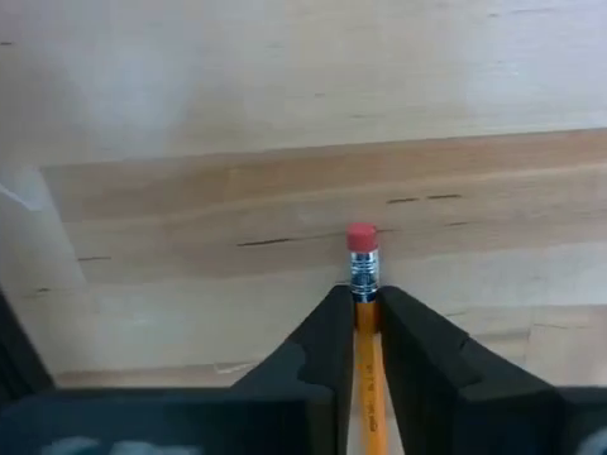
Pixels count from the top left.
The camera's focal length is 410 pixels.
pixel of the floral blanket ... not found
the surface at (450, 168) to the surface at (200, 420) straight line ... 3 inches
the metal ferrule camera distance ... 4 inches
